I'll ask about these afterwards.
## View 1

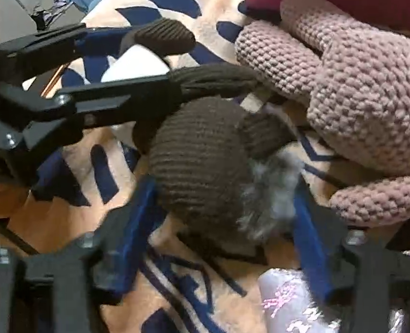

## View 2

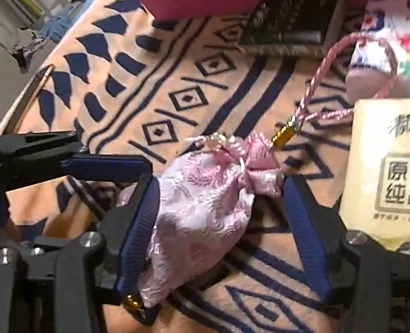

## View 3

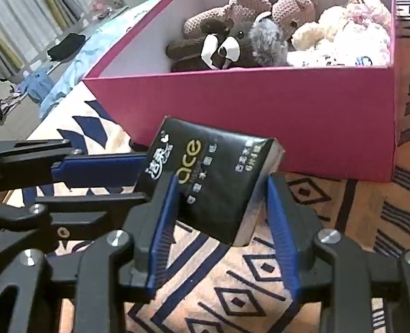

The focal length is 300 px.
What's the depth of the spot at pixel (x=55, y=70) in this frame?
It's roughly 1.975 m from the lens.
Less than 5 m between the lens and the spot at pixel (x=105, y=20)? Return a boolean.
True
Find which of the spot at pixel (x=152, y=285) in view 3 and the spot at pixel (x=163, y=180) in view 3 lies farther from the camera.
The farther one is the spot at pixel (x=163, y=180) in view 3.
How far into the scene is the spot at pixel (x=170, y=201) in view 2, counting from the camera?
Around 0.134 m.
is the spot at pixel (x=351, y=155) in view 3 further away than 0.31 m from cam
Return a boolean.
False
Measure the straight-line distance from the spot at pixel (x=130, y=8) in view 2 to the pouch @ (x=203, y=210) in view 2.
Roughly 0.354 m in a straight line.
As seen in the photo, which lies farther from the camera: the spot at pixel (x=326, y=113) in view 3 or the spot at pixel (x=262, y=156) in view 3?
The spot at pixel (x=326, y=113) in view 3 is the farther one.
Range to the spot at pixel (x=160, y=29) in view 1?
The depth is 0.167 m.
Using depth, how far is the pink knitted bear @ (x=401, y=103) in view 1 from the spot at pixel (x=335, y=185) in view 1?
They're about 0.052 m apart.
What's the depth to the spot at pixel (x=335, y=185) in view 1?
0.122 m from the camera.
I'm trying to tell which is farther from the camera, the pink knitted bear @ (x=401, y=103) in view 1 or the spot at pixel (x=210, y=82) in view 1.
the spot at pixel (x=210, y=82) in view 1
